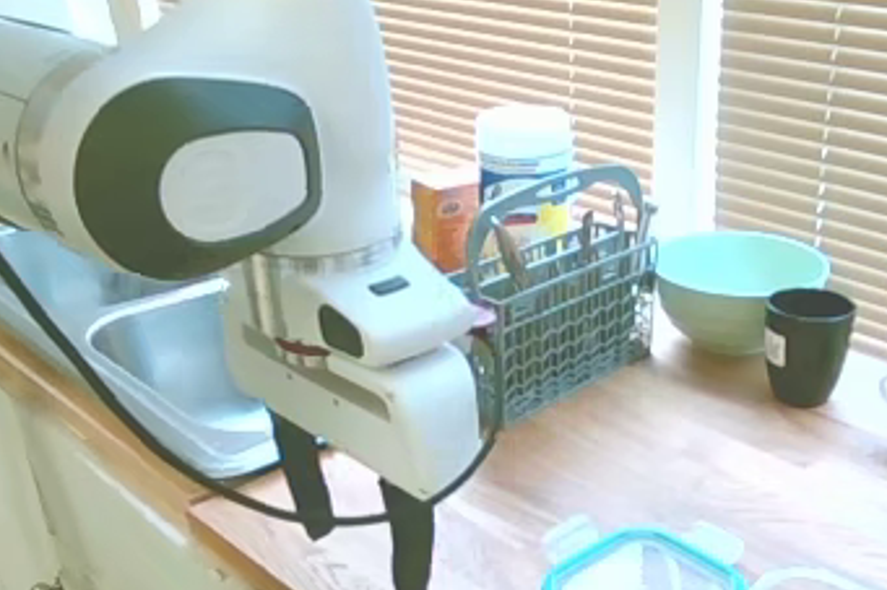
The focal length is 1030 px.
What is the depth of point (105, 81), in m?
0.413
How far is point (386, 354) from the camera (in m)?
0.498
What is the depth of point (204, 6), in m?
0.445
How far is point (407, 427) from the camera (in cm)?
52.0
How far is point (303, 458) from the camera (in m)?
0.641
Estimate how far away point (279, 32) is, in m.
0.453
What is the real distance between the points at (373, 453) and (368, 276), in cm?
9.9
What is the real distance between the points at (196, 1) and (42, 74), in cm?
7.1
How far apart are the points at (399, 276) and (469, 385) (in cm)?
6.6
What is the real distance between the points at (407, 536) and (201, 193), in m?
0.238
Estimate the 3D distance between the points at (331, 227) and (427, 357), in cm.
7.8
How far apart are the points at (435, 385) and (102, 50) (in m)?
0.205
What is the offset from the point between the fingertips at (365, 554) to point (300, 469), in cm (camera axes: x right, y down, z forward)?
-3.9, -5.5, -0.8
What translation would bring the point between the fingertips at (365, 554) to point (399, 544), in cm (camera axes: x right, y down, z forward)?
3.3, -1.3, -5.9
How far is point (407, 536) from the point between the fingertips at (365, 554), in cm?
7.1
